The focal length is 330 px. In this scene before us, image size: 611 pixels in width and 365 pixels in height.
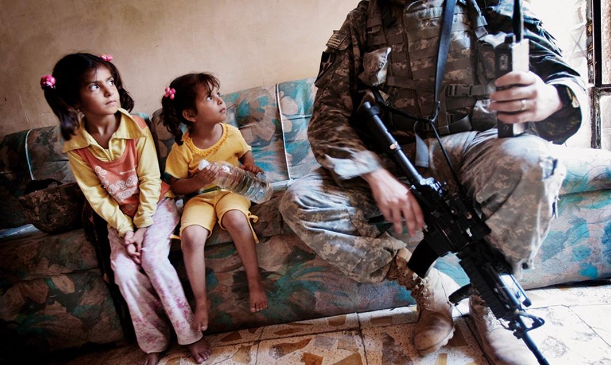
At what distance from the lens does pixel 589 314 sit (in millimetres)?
1056

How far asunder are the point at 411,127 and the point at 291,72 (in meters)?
1.24

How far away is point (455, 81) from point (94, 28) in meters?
2.33

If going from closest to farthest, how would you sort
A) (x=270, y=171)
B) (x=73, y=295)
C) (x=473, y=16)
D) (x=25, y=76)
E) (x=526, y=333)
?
(x=526, y=333)
(x=473, y=16)
(x=73, y=295)
(x=270, y=171)
(x=25, y=76)

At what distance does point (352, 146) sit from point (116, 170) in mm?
958

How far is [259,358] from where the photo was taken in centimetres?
112

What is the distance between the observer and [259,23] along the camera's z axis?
2074 mm

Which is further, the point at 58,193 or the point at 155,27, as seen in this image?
the point at 155,27

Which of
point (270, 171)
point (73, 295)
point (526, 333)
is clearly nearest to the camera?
point (526, 333)

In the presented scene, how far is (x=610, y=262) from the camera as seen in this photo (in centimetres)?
115

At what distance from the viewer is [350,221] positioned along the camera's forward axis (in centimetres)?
101

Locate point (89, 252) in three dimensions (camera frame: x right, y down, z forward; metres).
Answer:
(-0.85, 0.28, 1.28)

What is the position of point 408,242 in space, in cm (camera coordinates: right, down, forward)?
(37, 21, 116)

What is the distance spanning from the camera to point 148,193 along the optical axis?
50.7 inches

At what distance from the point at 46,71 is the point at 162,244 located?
1979mm

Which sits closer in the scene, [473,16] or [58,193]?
[473,16]

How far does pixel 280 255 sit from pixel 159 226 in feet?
1.59

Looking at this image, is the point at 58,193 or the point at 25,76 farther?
the point at 25,76

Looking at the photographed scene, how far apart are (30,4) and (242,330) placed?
262 cm

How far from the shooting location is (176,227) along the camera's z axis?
1300 millimetres

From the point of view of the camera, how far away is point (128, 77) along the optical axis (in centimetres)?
223

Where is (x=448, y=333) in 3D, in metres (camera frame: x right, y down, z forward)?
(0.44, 0.46, 0.99)

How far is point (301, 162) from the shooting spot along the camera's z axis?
183 centimetres
